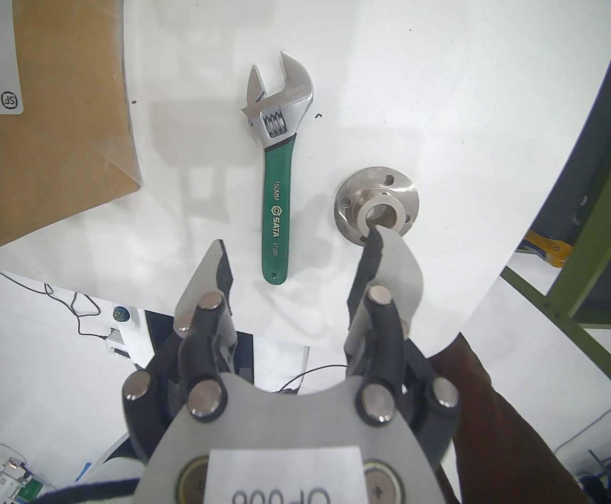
### Which of the spot at pixel (x=89, y=431) or the spot at pixel (x=218, y=288) is the shorter distance from the camera?
spot at pixel (x=218, y=288)

### Range to the spot at pixel (x=265, y=119) (centimeters)? Round it. Leave out the unit.
14

### How far off is the spot at pixel (x=349, y=246) from whoever took this picture (centimeters)? Round it. Leave out the unit.
18

